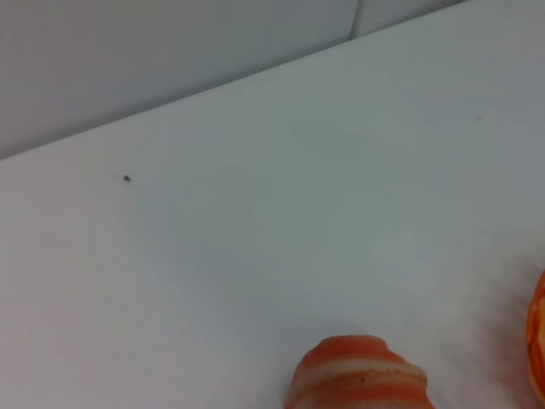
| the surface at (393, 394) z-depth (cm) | 18.9 |
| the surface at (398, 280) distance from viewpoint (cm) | 28.1 |
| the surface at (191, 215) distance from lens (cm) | 29.7 |
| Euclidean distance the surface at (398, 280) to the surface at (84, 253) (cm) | 16.6 |
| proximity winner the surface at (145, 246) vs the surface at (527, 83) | surface at (145, 246) |
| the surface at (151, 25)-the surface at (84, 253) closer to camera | surface at (84, 253) |
